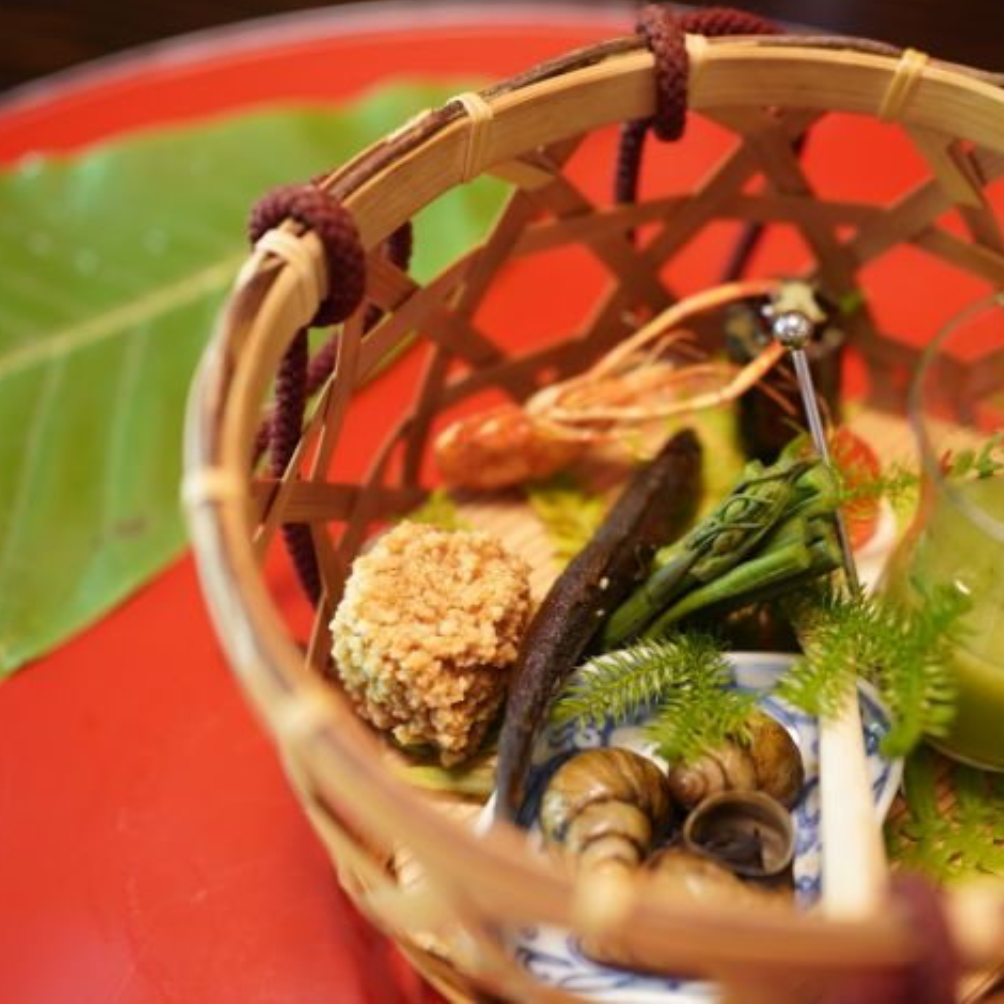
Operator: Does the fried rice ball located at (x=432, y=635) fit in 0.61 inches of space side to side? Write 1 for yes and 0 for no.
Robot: 0
